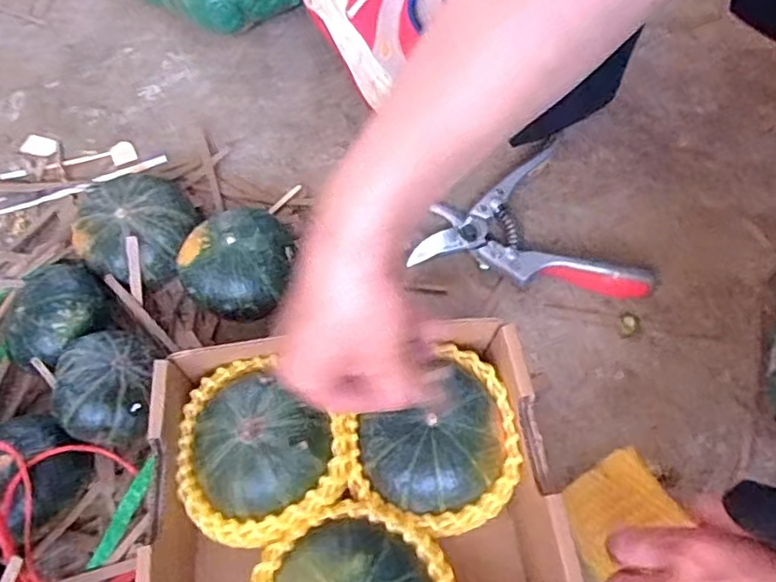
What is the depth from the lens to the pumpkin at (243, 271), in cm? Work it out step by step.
Opposite edges: (176, 262), (293, 262)
True size across the line of sight: about 8.7 cm
Size in pixels = 293 - 176 = 117 px
Focal length: about 630 px
Depth = focal length * true size / size in pixels = 630 * 8.7 / 117 = 46.8 cm
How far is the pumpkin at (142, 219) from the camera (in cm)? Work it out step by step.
Opposite edges: (74, 219), (202, 219)
True size across the line of sight: about 10.0 cm
Size in pixels = 202 - 74 = 128 px
Depth = focal length * true size / size in pixels = 630 * 10.0 / 128 = 49.2 cm
